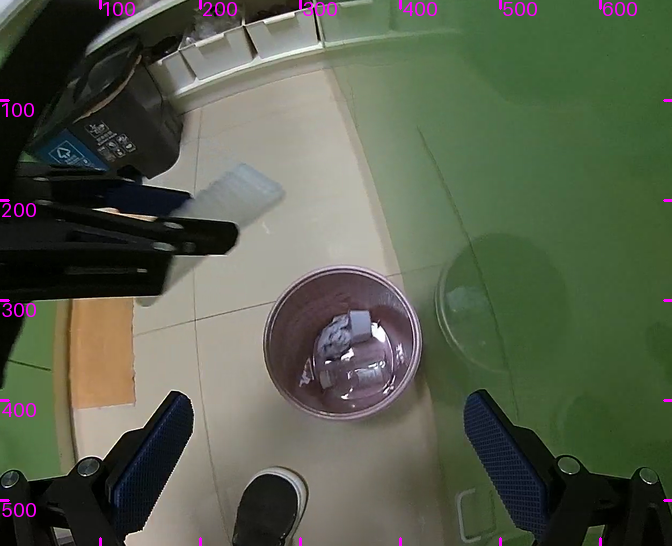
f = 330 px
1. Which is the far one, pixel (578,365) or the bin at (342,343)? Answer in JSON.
{"estimate": "bin at (342,343)"}
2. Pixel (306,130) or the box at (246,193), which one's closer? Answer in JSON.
{"estimate": "box at (246,193)"}
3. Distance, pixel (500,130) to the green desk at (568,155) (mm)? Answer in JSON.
{"estimate_mm": 51}
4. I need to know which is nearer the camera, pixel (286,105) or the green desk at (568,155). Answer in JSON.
{"estimate": "green desk at (568,155)"}
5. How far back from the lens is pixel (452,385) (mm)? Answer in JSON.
{"estimate_mm": 359}
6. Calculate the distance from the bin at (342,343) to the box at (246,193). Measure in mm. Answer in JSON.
{"estimate_mm": 415}
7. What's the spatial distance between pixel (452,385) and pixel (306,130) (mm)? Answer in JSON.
{"estimate_mm": 745}
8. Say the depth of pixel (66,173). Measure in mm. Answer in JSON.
{"estimate_mm": 135}
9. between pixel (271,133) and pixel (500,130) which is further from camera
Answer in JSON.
{"estimate": "pixel (271,133)"}
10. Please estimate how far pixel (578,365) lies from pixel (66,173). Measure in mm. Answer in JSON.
{"estimate_mm": 274}
